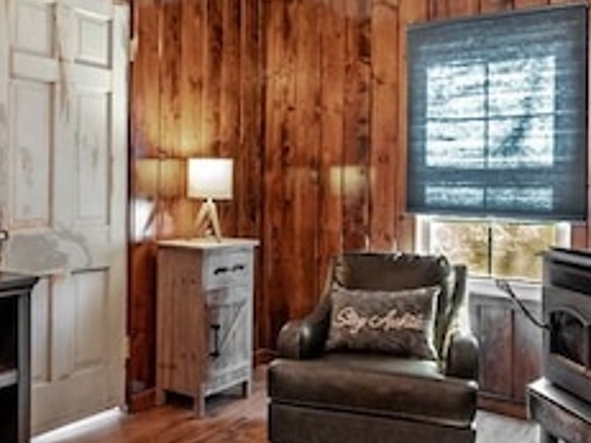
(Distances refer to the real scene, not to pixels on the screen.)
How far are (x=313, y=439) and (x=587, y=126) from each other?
2.09 m

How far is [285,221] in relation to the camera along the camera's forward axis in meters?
4.77

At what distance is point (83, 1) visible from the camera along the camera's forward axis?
3.43 meters

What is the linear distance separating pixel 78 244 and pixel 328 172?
175 cm

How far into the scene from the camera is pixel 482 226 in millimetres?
4077

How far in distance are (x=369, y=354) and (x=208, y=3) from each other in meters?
2.42

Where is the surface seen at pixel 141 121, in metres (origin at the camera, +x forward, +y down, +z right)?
(3.84, -0.56, -0.86)

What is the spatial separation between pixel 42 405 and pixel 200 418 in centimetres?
82

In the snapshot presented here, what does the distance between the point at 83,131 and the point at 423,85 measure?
1.98m

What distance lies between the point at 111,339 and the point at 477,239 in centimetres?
212

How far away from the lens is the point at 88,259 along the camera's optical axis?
140 inches

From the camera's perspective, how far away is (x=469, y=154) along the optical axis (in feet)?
13.0

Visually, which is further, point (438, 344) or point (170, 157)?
point (170, 157)

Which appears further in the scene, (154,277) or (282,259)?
(282,259)

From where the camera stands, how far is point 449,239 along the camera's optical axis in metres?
4.20

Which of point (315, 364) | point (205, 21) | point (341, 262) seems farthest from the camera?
point (205, 21)

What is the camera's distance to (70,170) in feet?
11.3

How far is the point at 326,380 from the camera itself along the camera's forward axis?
9.42 ft

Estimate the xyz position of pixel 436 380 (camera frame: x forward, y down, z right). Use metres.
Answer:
(2.76, 0.60, 0.54)

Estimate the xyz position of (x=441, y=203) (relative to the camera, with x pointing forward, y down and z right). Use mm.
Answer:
(4082, -115, 841)

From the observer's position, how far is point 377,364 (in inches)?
116

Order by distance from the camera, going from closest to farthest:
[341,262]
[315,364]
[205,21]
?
[315,364] < [341,262] < [205,21]

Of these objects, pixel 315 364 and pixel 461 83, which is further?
pixel 461 83
